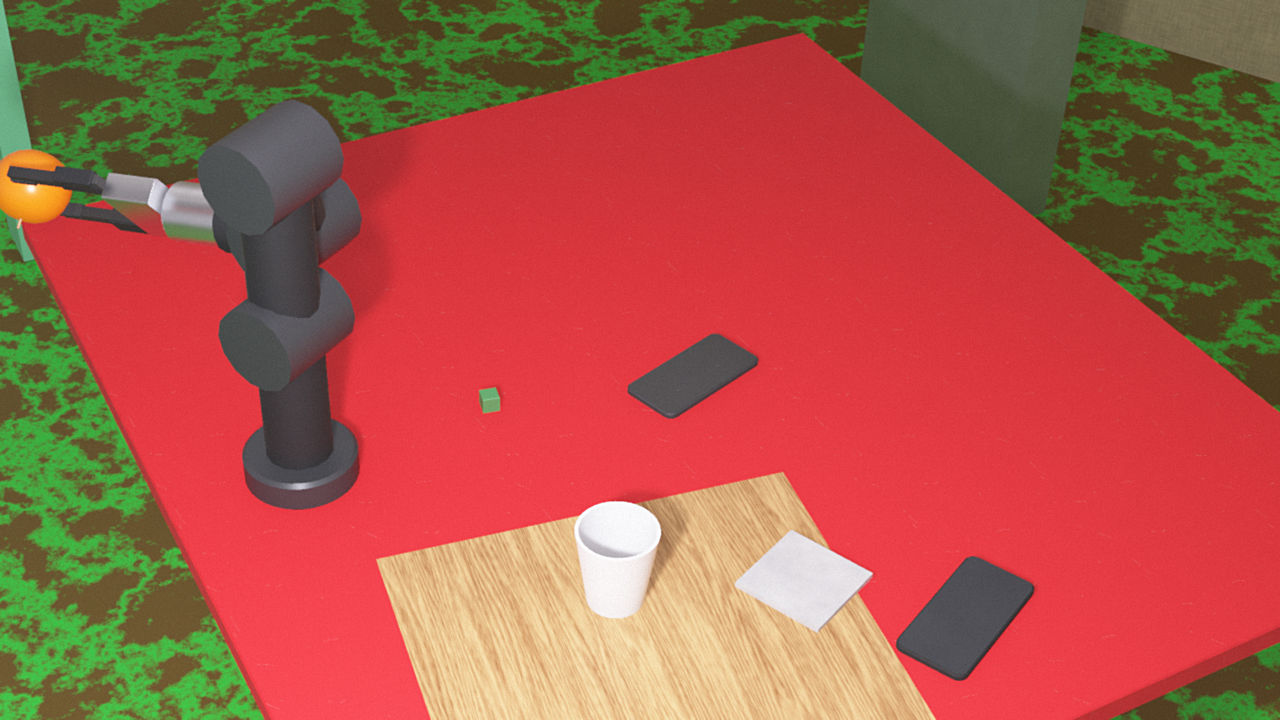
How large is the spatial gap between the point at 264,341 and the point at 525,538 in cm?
32.2

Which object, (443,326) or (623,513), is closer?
(623,513)

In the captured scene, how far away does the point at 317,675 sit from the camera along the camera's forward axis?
5.459 ft

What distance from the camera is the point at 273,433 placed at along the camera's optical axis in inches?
71.18

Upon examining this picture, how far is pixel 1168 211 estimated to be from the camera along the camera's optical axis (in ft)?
11.41

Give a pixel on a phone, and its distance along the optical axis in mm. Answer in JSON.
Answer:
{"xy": [965, 618], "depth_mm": 1737}

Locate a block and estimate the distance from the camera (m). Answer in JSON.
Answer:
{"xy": [489, 400], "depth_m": 1.954}

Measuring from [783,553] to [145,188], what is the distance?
712mm

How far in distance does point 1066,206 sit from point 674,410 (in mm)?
1734

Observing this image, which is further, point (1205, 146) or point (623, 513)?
point (1205, 146)

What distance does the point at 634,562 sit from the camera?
66.00 inches

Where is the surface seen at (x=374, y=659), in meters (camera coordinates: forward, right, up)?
(1.681, -0.243, -0.274)

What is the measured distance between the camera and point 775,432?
195.6 cm

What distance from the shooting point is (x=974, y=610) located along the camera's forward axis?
5.728ft

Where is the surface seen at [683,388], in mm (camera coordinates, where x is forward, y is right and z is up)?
(1996, 47, -31)

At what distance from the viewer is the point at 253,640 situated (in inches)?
66.72

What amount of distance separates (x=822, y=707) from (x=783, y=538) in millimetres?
214

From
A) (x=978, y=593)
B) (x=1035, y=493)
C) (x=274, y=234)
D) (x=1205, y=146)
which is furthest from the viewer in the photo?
(x=1205, y=146)

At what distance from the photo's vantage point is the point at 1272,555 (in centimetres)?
183.2
